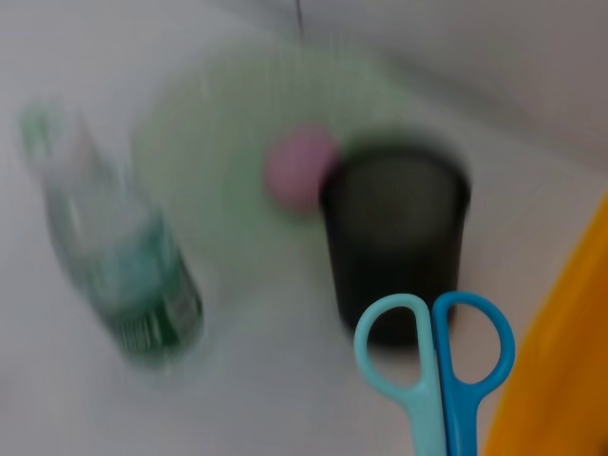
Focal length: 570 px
- in the picture how much farther away the spot at pixel <55, 21> is than the spot at pixel <518, 47>
(Unit: inches) No need to be exact. Format: JSON
- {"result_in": 9}
- in the picture how much farther away the spot at pixel <282, 91> is than the spot at pixel <203, 375>
(Unit: inches) No need to be exact. Format: JSON
- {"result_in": 5}
- in the picture how much farther away the spot at pixel <295, 160> is than the spot at pixel <114, 313>
(Unit: inches) No need to be exact. Format: JSON
- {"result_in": 4}
- Work out how far the spot at pixel <191, 113> is from the camera's viewpoint. (Unit: inches) No need to be exact. Format: JSON
- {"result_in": 19}
- How far is the spot at pixel <518, 47> to the spot at pixel <295, 160> in inches? No need to be exact. Format: JSON
- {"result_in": 7}
- Distance, the spot at pixel <282, 91> to the spot at pixel <55, 21> in inches? No need to be exact. Format: JSON
- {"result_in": 13}
